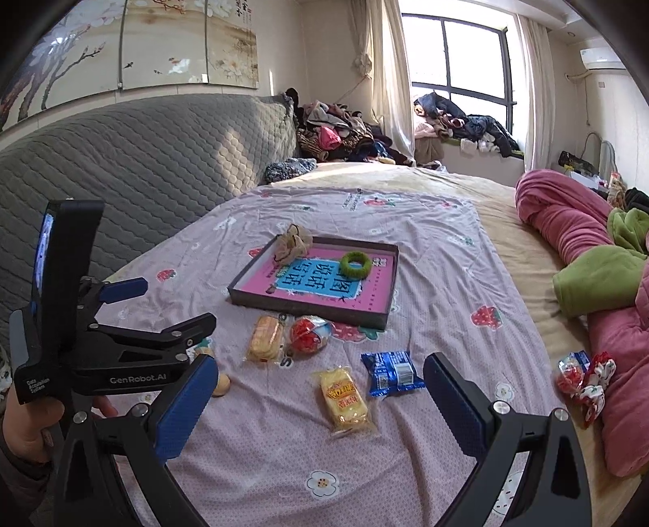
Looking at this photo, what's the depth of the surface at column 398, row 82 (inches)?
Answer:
I'd say 71.4 inches.
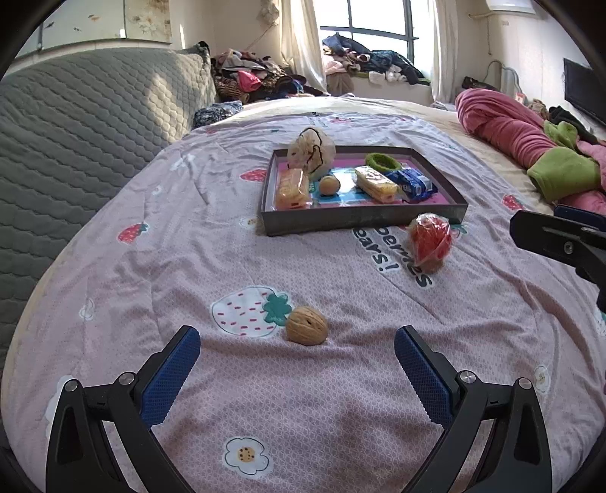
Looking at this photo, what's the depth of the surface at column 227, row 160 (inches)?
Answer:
I'd say 19.3 inches.
